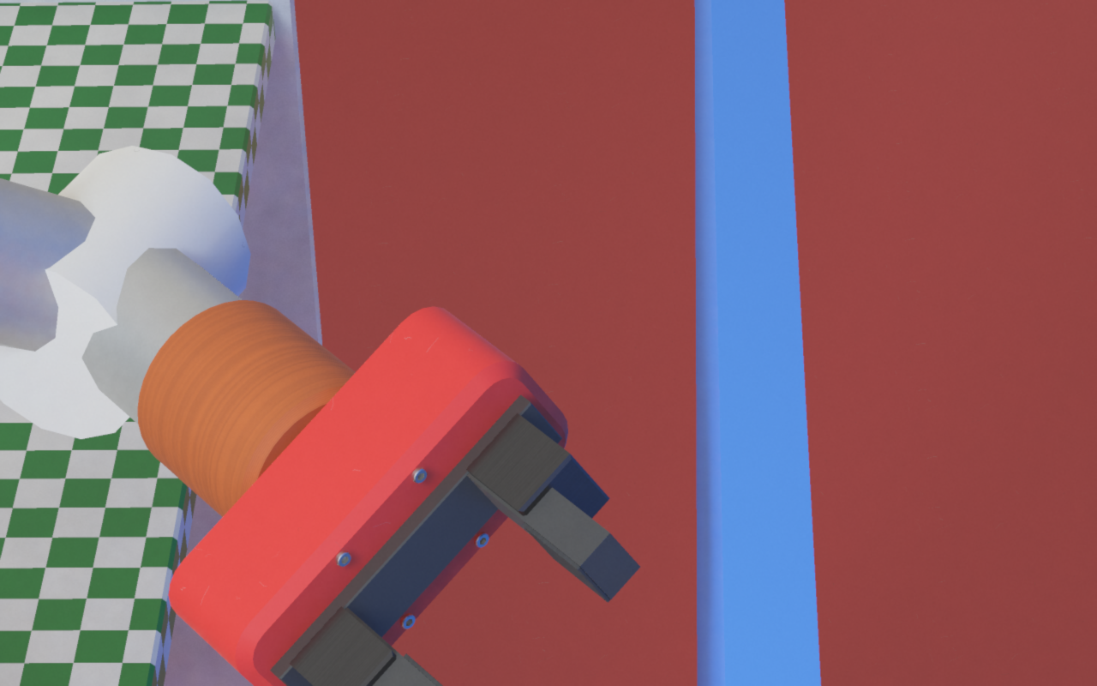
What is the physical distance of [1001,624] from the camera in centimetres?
264.0

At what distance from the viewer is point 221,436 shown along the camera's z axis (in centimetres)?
108.9

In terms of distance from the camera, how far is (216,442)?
1.091 m

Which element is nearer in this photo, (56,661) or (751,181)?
(751,181)

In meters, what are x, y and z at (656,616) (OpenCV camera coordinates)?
(0.082, 0.209, 2.658)

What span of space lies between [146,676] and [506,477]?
1.704ft

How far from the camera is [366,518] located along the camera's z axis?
3.444 feet

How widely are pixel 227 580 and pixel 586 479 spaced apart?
11.4 centimetres

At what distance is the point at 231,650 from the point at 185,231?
18.6 centimetres

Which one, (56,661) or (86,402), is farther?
(56,661)

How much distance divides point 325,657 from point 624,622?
162.1 centimetres

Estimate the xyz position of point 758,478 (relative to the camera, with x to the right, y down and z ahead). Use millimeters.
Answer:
(47, 31, 787)

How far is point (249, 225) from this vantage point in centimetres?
208.7

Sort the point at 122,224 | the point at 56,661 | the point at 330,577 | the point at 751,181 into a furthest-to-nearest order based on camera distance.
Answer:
the point at 56,661 → the point at 122,224 → the point at 330,577 → the point at 751,181

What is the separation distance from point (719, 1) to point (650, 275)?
2.066m

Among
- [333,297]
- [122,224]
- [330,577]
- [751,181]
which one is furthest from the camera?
[333,297]

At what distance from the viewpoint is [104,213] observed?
116.8 centimetres

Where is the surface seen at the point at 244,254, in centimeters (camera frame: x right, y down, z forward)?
(-10.5, -3.1, 120.3)

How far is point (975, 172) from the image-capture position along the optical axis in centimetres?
313.7

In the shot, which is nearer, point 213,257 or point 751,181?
point 751,181

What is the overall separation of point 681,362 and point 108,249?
178.3 centimetres

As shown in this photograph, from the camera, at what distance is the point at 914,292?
299.0cm

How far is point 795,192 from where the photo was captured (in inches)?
122.82
